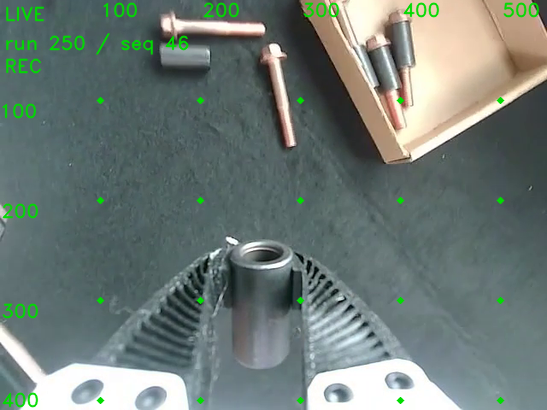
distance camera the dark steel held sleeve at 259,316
about 12.3 cm

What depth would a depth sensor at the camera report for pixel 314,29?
about 32.2 cm

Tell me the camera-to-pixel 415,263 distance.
about 33.3 cm

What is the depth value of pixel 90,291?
about 28.2 cm

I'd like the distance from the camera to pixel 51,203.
about 27.9 cm

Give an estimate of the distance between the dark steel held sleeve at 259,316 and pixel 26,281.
about 22.6 cm

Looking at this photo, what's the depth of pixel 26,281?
about 27.3 cm

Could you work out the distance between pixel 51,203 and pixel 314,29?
about 24.4 cm

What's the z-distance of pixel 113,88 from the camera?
about 29.1 cm

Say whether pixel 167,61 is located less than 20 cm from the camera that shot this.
no

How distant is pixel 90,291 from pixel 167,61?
about 17.7 cm

